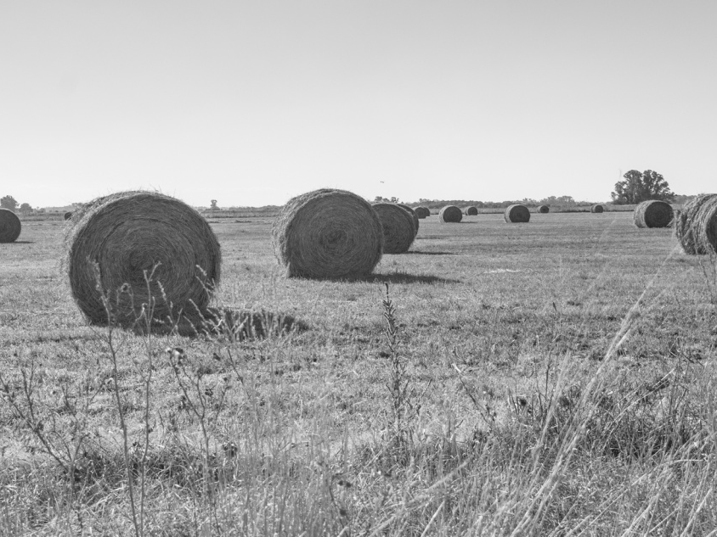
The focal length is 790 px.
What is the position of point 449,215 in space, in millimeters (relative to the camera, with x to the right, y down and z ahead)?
(6039, -3480, 52268)

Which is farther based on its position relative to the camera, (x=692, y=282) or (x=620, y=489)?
(x=692, y=282)

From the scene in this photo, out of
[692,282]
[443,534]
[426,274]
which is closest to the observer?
[443,534]

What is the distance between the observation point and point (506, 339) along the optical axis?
8588mm

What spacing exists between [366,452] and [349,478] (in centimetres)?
80

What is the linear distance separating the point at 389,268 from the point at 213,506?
51.5 feet

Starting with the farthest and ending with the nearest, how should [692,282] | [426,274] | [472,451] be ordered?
1. [426,274]
2. [692,282]
3. [472,451]

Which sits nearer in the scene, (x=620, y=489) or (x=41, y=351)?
(x=620, y=489)

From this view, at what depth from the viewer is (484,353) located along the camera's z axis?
7513mm

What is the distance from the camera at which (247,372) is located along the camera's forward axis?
4646 millimetres

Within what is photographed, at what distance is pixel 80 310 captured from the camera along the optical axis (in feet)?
37.7

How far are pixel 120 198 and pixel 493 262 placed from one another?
33.5 ft

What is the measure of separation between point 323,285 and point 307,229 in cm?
307

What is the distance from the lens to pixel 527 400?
5.35m

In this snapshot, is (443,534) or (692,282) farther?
(692,282)

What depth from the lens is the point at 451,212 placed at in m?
52.3

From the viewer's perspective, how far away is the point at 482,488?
3.59m

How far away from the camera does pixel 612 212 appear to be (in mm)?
75853

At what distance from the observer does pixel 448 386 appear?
247 inches

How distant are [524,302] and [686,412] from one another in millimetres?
6810

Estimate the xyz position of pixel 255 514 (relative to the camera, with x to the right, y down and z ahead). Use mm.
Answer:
(-411, 982, 3167)

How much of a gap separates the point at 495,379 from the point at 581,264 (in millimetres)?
12452

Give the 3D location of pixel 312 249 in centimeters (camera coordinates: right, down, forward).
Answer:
(-105, -42, 1802)
